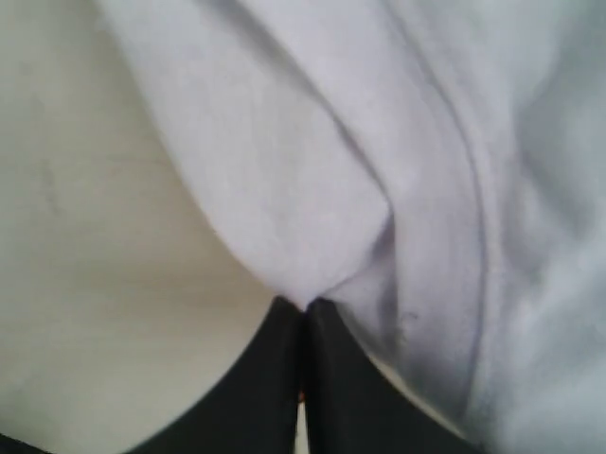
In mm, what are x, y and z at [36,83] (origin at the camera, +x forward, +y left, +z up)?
(146, 82, 38)

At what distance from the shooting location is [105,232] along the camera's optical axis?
7.12 inches

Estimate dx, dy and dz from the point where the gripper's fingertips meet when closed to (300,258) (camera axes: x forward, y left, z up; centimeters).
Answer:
(0.1, 0.2, 1.8)

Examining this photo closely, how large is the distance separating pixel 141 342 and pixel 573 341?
0.18 m

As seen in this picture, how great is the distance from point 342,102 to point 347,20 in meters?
0.02

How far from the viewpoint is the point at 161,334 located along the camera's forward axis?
0.21m

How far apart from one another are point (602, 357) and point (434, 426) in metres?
0.07

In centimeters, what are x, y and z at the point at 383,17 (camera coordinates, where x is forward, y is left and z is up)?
(8.9, -1.6, 3.6)

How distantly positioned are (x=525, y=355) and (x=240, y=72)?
9.6 cm

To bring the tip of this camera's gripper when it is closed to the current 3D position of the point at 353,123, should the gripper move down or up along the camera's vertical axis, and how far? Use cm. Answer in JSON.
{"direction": "up", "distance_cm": 5.0}

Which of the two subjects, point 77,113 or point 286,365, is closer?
point 286,365

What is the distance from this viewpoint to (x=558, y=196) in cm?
9.6

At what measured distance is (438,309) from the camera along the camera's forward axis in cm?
11.5

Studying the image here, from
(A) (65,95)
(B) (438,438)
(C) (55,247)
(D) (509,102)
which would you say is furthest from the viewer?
(C) (55,247)

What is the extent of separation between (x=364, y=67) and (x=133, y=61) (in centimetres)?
5.7

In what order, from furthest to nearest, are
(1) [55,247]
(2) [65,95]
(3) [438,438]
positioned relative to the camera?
(1) [55,247] > (2) [65,95] > (3) [438,438]

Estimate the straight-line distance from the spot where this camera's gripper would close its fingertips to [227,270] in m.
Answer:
0.05

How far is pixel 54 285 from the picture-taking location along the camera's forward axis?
0.23 m

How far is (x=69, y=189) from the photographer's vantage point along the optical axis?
0.17 metres

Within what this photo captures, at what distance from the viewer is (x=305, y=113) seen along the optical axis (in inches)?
4.21

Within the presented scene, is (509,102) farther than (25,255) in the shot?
No

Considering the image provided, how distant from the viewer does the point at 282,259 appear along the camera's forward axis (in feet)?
0.40

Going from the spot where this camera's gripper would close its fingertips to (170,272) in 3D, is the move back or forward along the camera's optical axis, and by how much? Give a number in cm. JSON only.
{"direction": "forward", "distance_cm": 5.9}

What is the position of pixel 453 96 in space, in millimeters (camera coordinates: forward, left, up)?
(93, -30, 22)

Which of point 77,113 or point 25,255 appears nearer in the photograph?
point 77,113

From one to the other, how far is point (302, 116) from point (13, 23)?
92mm

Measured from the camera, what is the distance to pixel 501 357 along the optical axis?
0.380 ft
